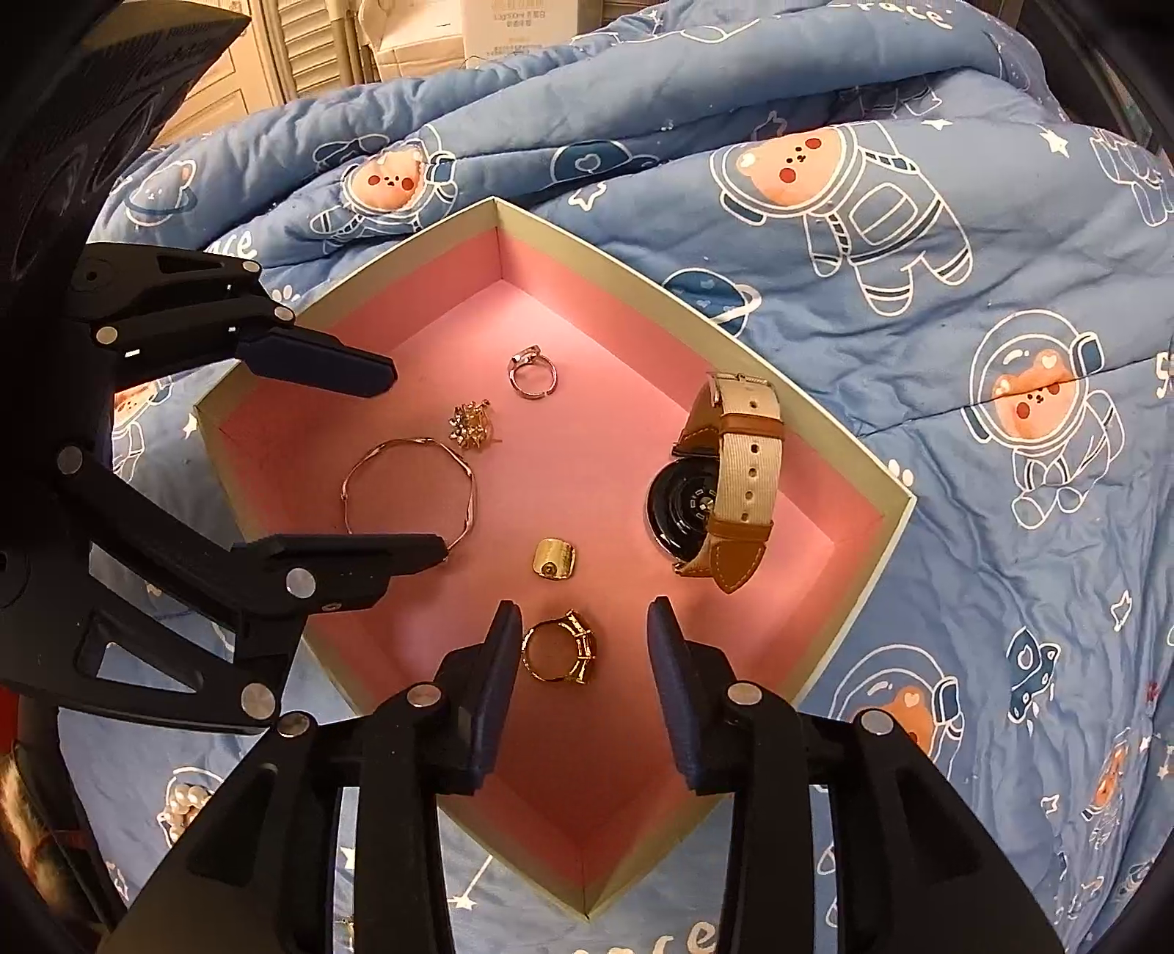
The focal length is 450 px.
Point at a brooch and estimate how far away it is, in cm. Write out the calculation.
Location: (470, 428)
Edges: (467, 403), (472, 450)
Apparent size = sqrt((472 - 467)**2 + (450 - 403)**2) = 47 px
Actual size ~ 1.8 cm
Depth = focal length * actual size / apparent size = 450 * 1.8 / 47 = 17.2 cm
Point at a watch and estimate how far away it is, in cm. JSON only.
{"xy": [723, 489], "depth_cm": 11.0}
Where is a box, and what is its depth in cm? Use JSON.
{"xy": [899, 507], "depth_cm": 11.6}
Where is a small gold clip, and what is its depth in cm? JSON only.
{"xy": [555, 560], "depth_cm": 14.8}
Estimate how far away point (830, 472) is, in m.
0.14
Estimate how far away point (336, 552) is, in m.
0.09
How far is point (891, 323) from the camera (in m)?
0.15
